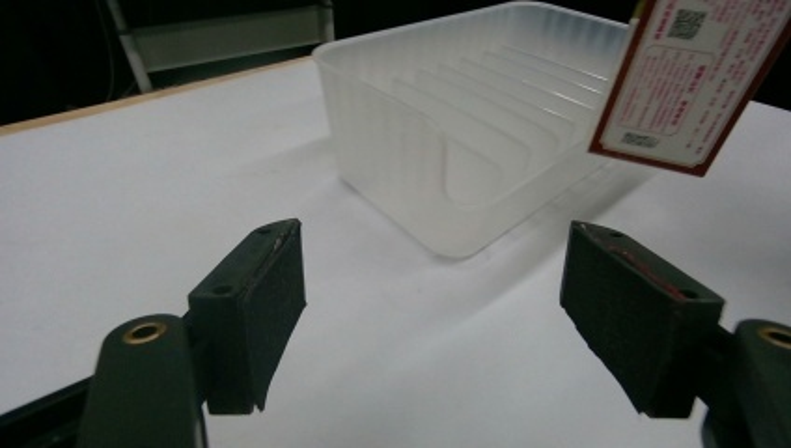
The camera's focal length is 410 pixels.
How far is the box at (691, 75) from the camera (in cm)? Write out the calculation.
Real size ≈ 6.1 cm
Endpoints: (626, 50), (749, 99)
Size in pixels = √((749 − 626)² + (99 − 50)²) = 132 px
Depth = focal length × real size ÷ size in pixels = 410 × 6.1 ÷ 132 = 18.9 cm
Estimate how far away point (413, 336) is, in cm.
21.1
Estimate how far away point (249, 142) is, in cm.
34.3
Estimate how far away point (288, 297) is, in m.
0.081
